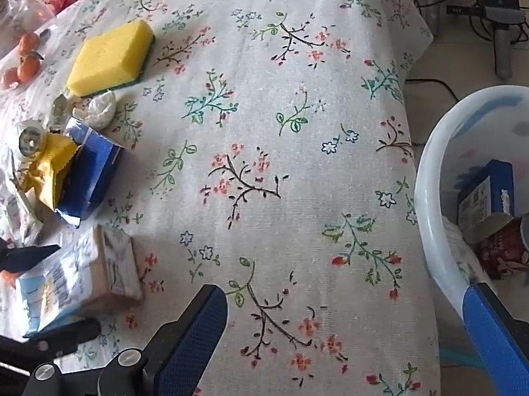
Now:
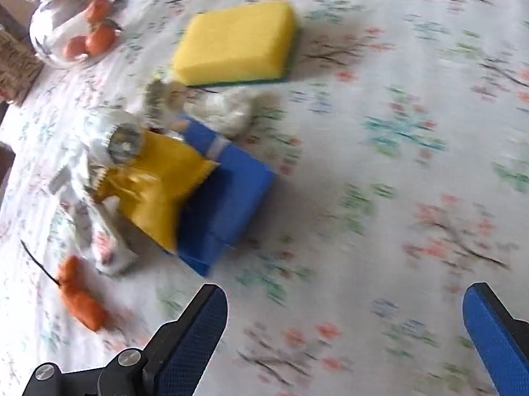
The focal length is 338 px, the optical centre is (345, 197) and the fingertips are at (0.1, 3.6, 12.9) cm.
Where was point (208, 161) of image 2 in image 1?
[78, 146]
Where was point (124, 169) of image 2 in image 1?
[34, 162]
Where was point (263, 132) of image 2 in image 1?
[123, 122]
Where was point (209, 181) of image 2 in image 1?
[80, 161]
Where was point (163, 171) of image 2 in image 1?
[52, 157]
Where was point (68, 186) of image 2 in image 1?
[3, 185]
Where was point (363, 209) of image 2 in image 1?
[177, 165]
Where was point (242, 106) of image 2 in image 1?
[108, 105]
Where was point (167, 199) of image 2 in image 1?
[54, 176]
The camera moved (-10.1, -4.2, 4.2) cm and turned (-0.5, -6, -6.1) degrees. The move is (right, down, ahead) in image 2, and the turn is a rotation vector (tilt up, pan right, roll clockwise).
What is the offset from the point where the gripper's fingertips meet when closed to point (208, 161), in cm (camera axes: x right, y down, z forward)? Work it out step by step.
Same point in image 1: (78, 146)
Lens distortion: too large to triangulate
Depth ≈ 17.3 cm
Right of the camera ≈ -7.5 cm
Down from the camera ≈ -2.0 cm
Offset = (right, down, depth) - fingertips = (-7.5, -2.0, 17.3) - (0.1, 3.6, 12.9) = (-7.6, -5.6, 4.4) cm
Would the fingertips close on that exact spot? no
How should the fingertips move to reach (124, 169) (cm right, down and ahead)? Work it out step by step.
Same point in image 1: (34, 162)
Lens distortion: too large to triangulate
Depth ≈ 18.0 cm
Right of the camera ≈ -14.0 cm
Down from the camera ≈ -1.8 cm
Offset = (right, down, depth) - fingertips = (-14.0, -1.8, 18.0) - (0.1, 3.6, 12.9) = (-14.1, -5.4, 5.1) cm
Would the fingertips close on that exact spot? no
